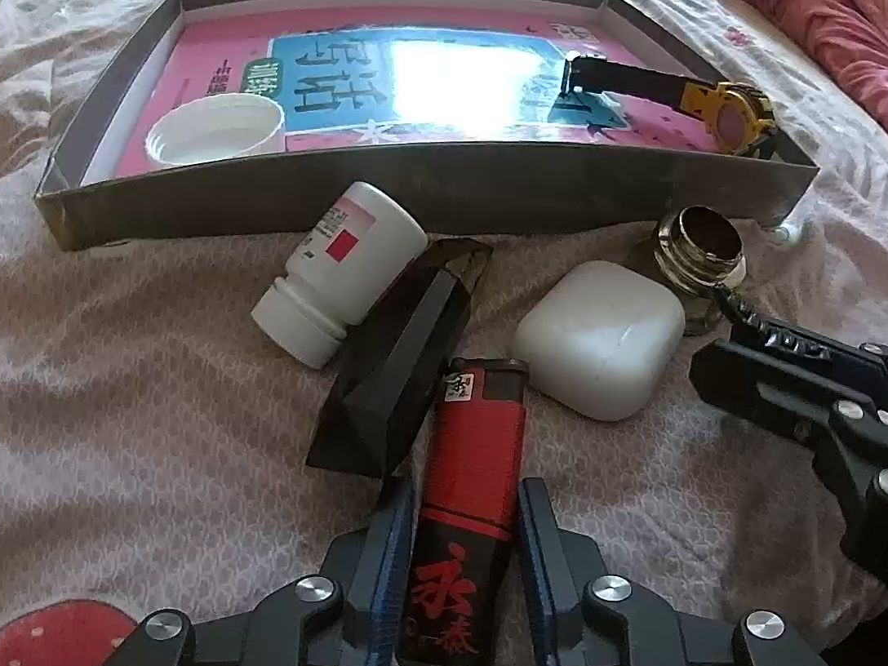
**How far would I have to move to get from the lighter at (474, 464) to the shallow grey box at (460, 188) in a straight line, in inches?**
3.2

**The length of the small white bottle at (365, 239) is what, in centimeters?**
4.7

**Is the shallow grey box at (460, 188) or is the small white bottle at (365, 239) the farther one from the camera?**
shallow grey box

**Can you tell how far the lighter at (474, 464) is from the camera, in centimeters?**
11.8

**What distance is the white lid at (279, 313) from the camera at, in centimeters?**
12.2

